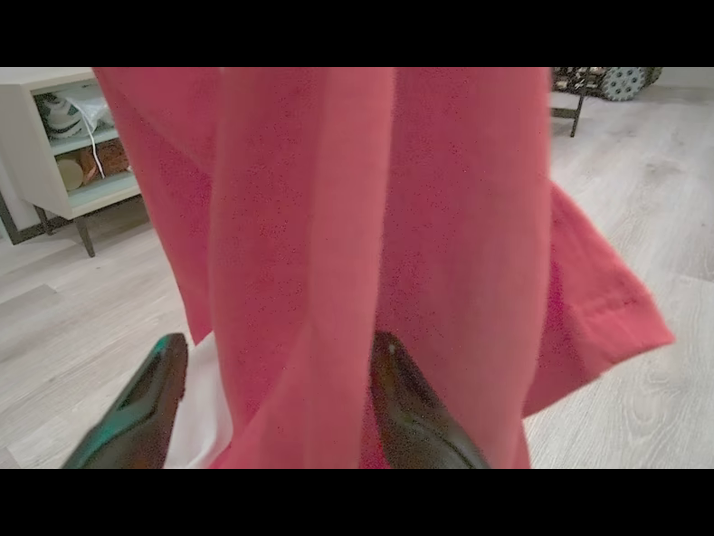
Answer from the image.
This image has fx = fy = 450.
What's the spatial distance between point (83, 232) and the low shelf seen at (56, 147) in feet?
About 0.9 ft apart.
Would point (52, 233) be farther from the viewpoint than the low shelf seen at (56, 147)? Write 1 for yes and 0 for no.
1
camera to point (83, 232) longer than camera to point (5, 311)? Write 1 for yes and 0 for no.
1
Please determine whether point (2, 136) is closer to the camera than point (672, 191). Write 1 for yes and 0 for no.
1
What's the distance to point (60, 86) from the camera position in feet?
The depth is 3.9 ft.
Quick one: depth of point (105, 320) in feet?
Depth: 3.2 ft.
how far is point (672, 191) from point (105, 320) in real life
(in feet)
Around 5.7 ft, point to point.
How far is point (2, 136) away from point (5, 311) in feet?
I'd say 1.9 ft.
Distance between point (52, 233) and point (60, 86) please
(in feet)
~1.7 ft
